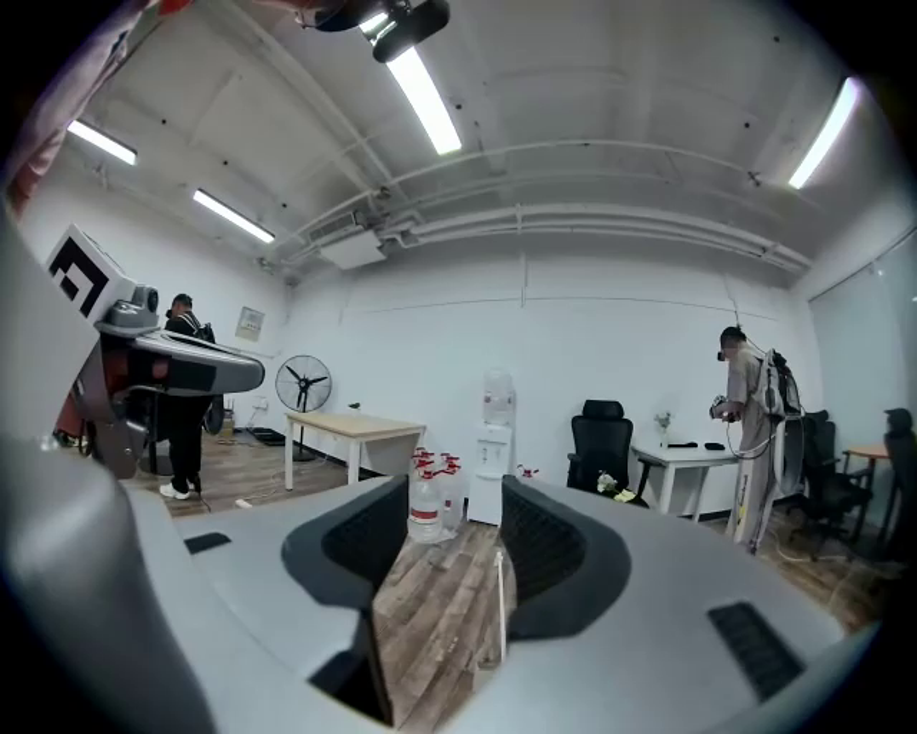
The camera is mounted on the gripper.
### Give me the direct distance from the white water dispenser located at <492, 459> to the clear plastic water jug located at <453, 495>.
approximately 42 centimeters

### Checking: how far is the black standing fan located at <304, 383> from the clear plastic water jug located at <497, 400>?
approximately 247 centimeters

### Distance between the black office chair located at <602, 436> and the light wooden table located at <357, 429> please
approximately 190 centimeters

